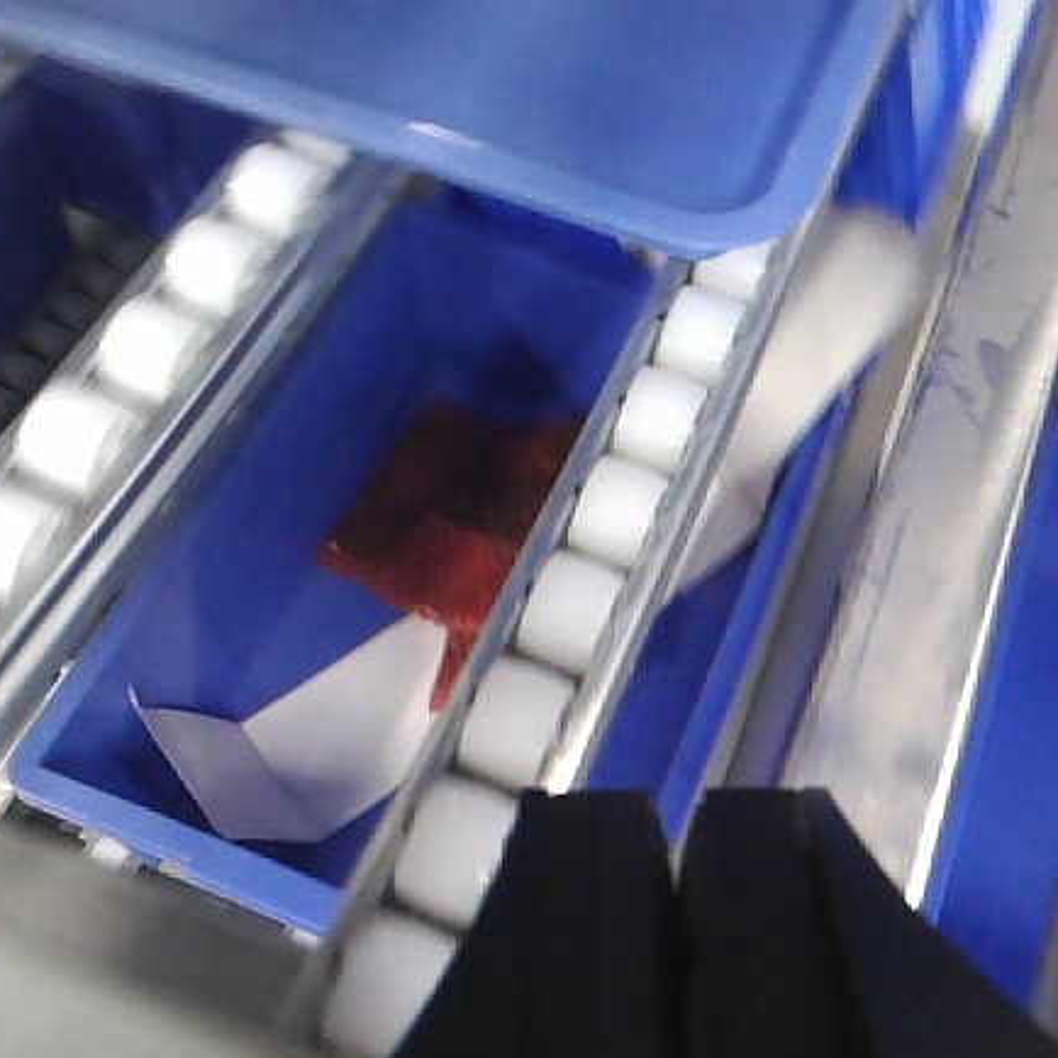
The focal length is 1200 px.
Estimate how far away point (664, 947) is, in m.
0.091
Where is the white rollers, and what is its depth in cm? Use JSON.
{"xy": [620, 503], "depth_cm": 34.0}
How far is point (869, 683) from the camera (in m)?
0.300
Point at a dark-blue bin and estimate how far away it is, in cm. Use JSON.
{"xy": [257, 610], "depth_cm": 83.3}
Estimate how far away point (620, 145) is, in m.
0.369
